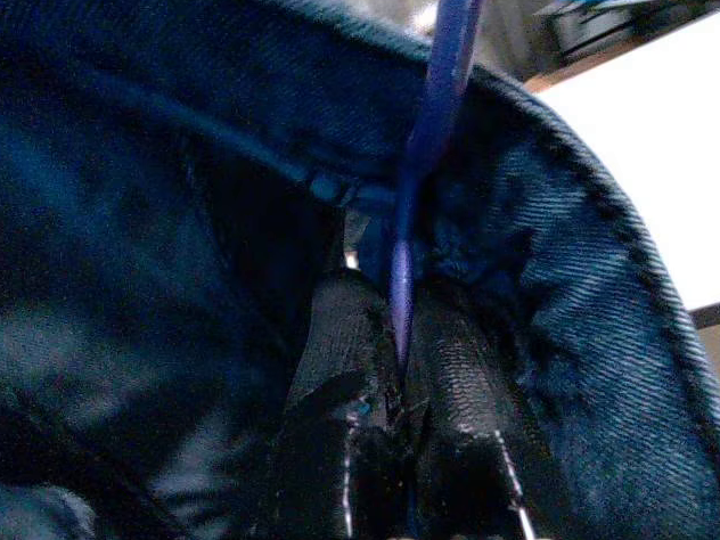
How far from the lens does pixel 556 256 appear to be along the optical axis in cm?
7.5

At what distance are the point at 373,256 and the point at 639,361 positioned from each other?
0.050 metres

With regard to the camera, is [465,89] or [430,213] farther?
[430,213]

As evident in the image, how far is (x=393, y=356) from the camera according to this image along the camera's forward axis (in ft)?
0.225

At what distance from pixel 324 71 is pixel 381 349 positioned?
45 mm

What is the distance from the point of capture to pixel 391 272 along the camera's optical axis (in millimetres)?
84

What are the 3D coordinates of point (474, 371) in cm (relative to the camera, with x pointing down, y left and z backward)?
(1.4, -1.5, -6.2)

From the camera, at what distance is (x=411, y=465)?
62 mm

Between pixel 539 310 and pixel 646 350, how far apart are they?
1.7 cm

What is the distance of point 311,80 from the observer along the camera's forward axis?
74 millimetres

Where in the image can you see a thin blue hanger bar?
[432,133]

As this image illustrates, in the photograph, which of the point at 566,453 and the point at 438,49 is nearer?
the point at 438,49

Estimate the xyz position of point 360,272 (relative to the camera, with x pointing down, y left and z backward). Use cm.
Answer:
(0.1, 0.0, -8.7)

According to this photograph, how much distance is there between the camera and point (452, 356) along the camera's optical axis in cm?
6.5

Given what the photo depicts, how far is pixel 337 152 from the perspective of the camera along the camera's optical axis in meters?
0.084

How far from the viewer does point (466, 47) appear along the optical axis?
0.060 meters

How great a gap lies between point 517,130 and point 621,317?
0.033 metres
